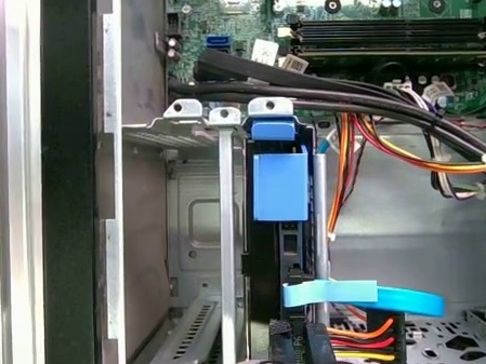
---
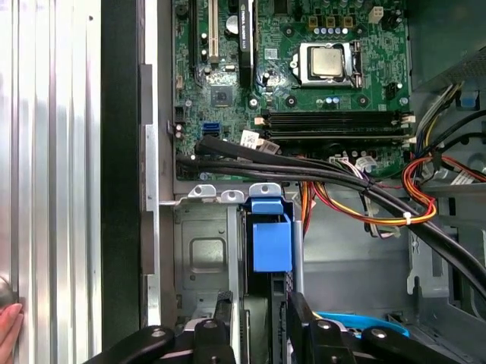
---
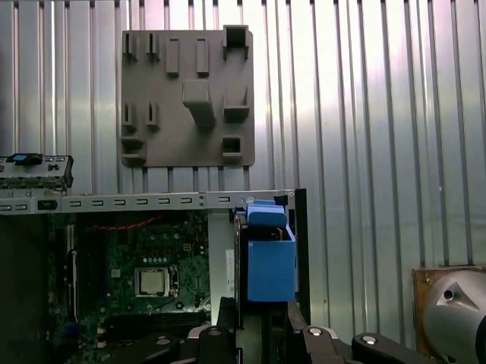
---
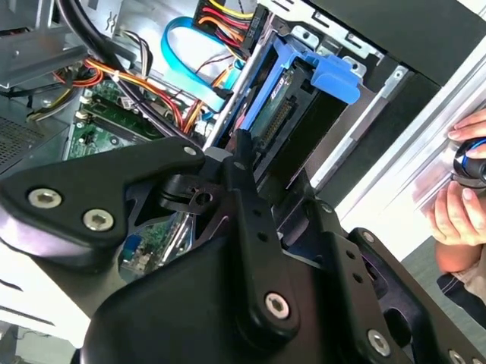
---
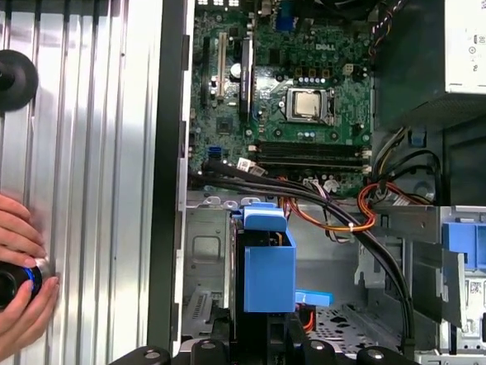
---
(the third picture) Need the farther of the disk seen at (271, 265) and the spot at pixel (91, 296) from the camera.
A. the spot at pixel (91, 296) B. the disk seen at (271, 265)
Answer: A. the spot at pixel (91, 296)
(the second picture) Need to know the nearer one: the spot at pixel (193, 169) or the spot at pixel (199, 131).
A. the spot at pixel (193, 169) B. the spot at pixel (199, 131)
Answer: A. the spot at pixel (193, 169)
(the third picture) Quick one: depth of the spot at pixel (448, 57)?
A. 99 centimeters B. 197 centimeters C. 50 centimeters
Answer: C. 50 centimeters
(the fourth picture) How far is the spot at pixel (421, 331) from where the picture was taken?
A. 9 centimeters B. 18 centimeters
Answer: A. 9 centimeters
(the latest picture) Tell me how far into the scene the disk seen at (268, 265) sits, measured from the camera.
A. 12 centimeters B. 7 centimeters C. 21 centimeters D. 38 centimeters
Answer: A. 12 centimeters
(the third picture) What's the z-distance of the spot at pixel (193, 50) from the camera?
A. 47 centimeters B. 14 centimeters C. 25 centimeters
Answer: A. 47 centimeters
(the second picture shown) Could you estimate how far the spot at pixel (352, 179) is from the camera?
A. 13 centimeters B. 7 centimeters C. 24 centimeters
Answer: C. 24 centimeters
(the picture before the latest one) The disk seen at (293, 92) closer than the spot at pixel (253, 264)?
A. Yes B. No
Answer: B. No
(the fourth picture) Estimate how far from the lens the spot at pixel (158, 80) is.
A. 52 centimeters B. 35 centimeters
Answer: B. 35 centimeters
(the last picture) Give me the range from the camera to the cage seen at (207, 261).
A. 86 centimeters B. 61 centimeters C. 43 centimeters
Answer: C. 43 centimeters
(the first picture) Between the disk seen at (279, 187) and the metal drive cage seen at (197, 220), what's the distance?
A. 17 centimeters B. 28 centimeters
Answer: A. 17 centimeters
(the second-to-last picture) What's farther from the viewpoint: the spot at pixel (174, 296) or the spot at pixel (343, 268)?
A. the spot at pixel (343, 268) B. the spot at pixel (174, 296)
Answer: A. the spot at pixel (343, 268)
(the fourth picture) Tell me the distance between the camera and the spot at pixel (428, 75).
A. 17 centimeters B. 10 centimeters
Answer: A. 17 centimeters
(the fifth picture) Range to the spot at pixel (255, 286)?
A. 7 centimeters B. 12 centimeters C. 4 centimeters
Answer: B. 12 centimeters
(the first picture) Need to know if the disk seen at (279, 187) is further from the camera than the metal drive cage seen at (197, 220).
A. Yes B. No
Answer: B. No
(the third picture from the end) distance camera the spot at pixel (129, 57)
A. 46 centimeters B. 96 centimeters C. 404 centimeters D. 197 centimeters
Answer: A. 46 centimeters
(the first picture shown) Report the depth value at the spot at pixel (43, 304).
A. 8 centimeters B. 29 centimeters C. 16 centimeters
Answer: C. 16 centimeters
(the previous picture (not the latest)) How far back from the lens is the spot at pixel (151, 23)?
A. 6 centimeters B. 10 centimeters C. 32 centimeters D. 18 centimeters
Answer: C. 32 centimeters
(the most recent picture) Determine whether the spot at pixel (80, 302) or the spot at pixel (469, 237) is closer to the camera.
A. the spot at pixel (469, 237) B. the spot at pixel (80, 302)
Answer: A. the spot at pixel (469, 237)
